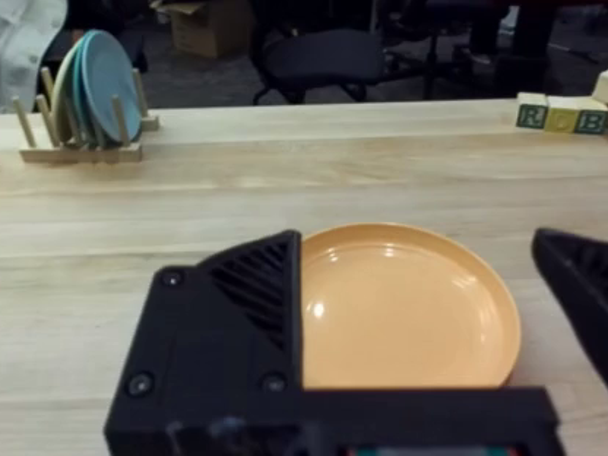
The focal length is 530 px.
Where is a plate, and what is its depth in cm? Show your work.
Pixel: (105, 60)
Edge pixels: (100, 31), (118, 141)
Size in the image = sqrt((118 - 100)**2 + (141 - 31)**2) = 111 px
Physical size ~ 11.6 cm
Distance = focal length * physical size / size in the image = 530 * 11.6 / 111 = 55.4 cm
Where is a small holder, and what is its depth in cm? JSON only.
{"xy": [73, 151], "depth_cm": 56.7}
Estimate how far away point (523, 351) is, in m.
0.359
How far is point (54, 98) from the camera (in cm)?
51.9
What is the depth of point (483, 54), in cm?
240.8
